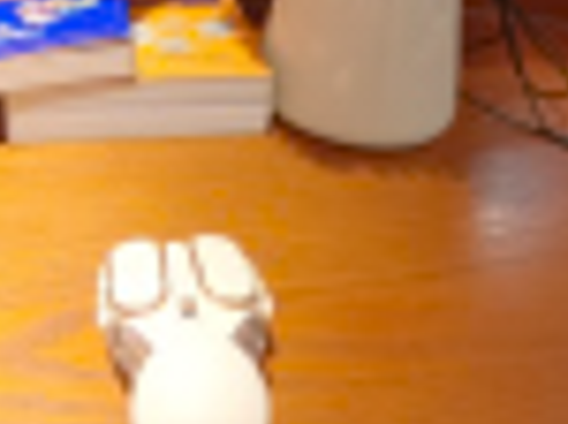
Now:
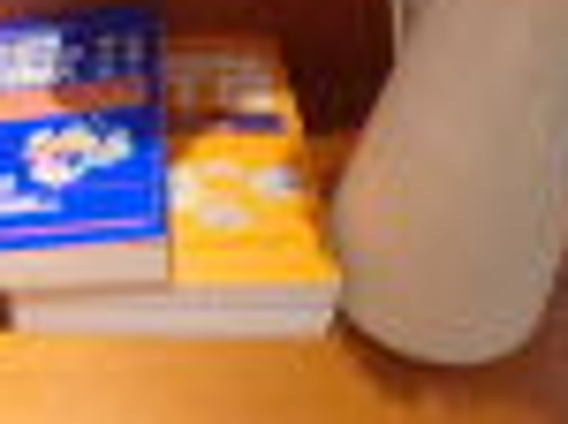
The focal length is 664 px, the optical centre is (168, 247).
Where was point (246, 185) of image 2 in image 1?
[191, 30]
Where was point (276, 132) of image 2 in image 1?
[215, 3]
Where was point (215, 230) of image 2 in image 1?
[169, 53]
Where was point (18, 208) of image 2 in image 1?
[12, 37]
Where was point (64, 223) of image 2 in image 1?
[48, 40]
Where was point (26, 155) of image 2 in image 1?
[17, 11]
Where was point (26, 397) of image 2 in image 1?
[19, 183]
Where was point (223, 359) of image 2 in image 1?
[182, 151]
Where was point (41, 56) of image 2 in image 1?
out of view
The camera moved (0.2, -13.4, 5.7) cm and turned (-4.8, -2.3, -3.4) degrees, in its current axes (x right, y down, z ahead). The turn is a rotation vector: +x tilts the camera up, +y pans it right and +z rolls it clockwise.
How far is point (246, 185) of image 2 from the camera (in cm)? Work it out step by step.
Same point in image 1: (191, 30)
Lens distortion: too large to triangulate
Depth by eye ≈ 32.4 cm
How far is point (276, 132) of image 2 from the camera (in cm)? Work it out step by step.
Same point in image 1: (215, 3)
Lens distortion: too large to triangulate
Depth by eye ≈ 35.1 cm
